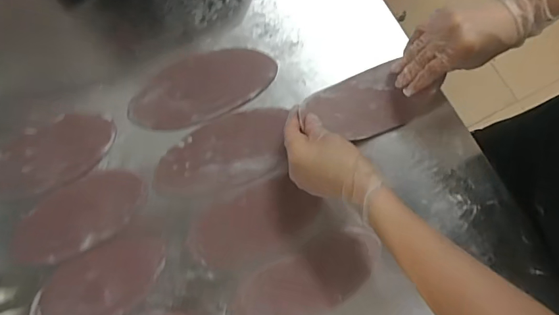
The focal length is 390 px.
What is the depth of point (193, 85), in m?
0.53
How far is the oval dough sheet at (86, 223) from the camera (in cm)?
50.6
